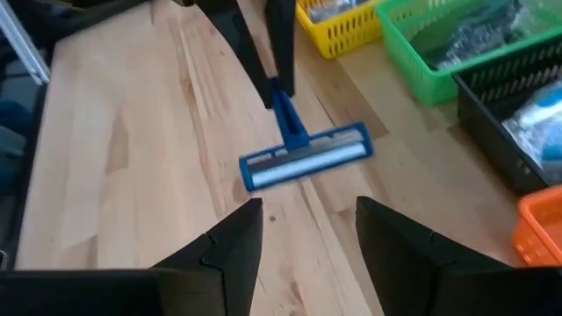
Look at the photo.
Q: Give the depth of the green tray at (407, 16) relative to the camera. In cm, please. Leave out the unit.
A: 29.6
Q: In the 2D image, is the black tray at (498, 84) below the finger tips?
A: no
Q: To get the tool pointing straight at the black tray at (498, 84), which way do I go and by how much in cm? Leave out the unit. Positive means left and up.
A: -17.0, 3.0
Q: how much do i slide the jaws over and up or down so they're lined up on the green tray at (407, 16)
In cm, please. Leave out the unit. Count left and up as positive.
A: -11.5, 9.2
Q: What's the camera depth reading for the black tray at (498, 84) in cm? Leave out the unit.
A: 24.2
